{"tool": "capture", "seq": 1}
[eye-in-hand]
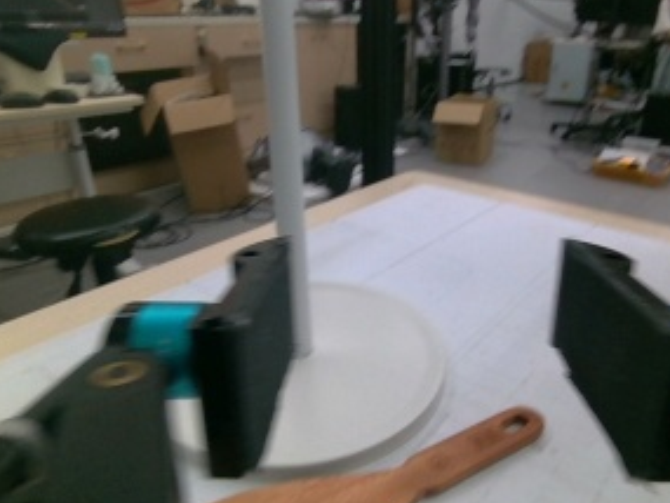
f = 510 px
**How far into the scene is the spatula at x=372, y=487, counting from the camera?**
about 26.9 centimeters

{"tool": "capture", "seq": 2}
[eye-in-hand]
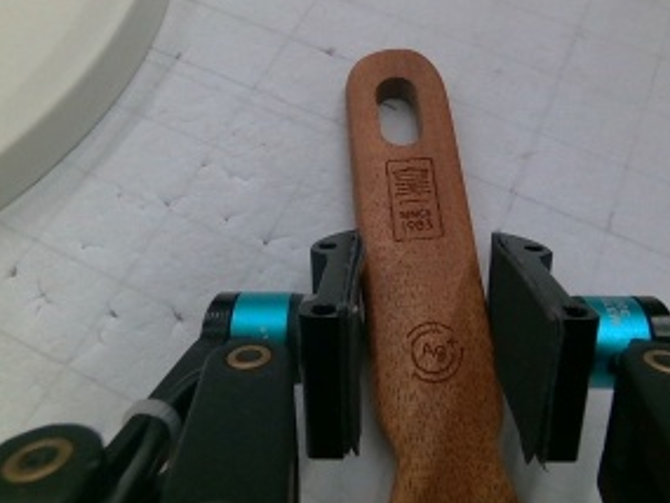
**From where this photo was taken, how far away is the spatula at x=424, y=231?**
about 9.4 centimeters

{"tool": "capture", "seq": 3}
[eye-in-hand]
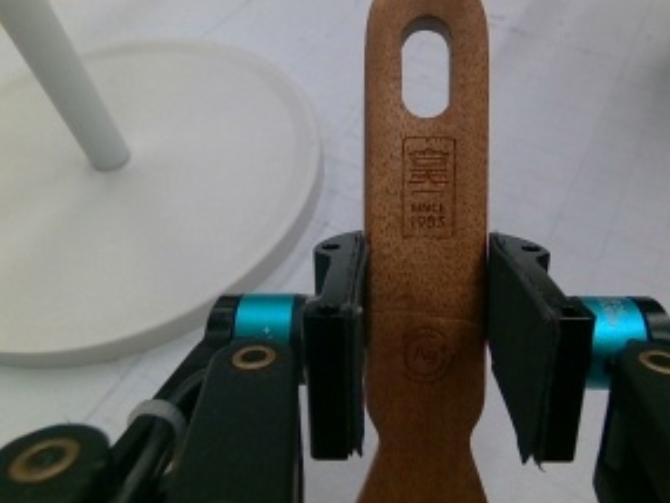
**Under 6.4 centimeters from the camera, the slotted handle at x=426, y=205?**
no

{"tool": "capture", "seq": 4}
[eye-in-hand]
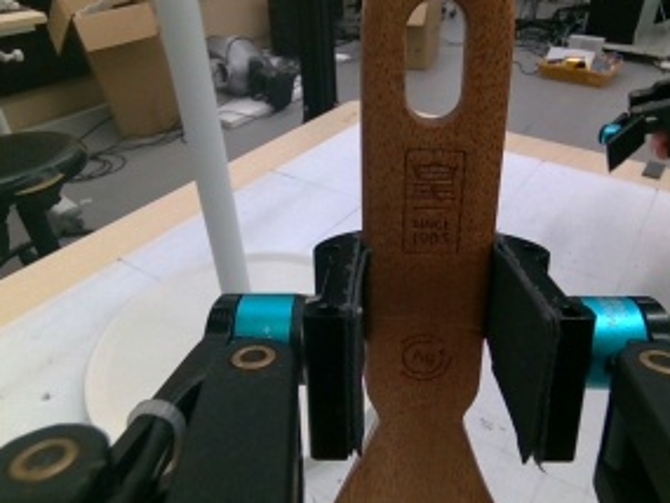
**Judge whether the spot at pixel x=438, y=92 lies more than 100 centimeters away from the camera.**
yes

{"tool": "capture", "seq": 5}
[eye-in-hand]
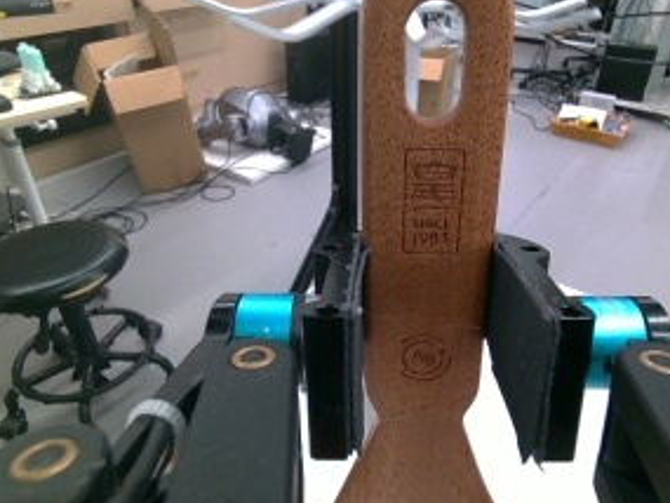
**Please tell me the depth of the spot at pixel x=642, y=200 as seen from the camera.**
about 217.4 centimeters

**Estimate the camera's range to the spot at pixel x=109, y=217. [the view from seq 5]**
about 215.1 centimeters

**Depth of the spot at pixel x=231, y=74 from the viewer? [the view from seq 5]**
about 300.8 centimeters

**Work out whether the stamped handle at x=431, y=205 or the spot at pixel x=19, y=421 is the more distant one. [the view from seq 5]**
the spot at pixel x=19, y=421

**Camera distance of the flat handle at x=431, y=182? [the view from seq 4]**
about 8.9 centimeters

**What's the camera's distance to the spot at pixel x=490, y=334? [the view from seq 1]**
about 39.9 centimeters

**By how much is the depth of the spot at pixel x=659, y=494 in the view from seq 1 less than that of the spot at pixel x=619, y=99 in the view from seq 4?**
221.5 centimeters

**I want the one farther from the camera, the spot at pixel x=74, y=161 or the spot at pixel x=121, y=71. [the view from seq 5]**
the spot at pixel x=74, y=161

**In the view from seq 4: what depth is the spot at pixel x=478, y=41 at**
about 8.5 centimeters

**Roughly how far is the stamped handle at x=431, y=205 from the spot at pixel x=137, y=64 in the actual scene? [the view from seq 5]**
about 253.2 centimeters

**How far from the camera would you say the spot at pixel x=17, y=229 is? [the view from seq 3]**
about 24.1 centimeters

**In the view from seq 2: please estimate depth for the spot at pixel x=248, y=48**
about 14.1 centimeters

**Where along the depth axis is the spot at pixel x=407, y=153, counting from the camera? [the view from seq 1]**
about 335.7 centimeters

